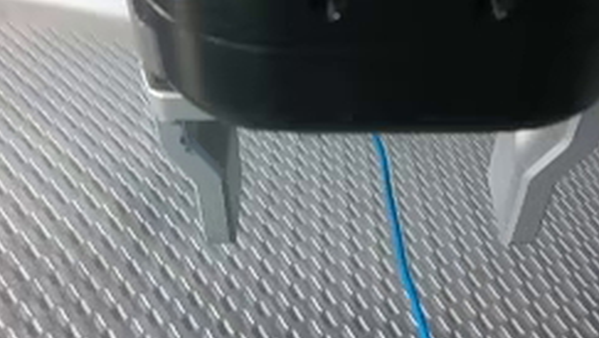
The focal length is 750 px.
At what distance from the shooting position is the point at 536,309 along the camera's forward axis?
1.600 ft

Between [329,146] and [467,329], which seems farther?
[329,146]

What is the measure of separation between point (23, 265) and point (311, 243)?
18.3 cm

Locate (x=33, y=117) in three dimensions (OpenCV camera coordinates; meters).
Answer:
(-0.207, -0.040, 0.588)

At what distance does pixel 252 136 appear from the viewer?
0.62 meters

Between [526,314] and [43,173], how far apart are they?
1.117 feet

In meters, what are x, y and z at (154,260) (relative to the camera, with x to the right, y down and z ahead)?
(-0.090, 0.057, 0.466)

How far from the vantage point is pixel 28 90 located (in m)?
0.62

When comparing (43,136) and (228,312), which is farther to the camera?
(43,136)

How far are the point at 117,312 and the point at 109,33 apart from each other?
39.7 centimetres

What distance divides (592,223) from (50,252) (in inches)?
16.10

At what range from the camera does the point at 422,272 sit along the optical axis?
50.0 cm

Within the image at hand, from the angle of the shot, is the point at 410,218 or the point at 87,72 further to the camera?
the point at 87,72

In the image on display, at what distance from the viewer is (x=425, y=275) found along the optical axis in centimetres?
49.9

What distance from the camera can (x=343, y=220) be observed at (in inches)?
21.19

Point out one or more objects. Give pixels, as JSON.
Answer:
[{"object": "blue cable", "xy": [415, 309]}]

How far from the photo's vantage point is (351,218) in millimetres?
542

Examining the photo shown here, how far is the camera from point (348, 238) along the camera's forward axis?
20.52 inches
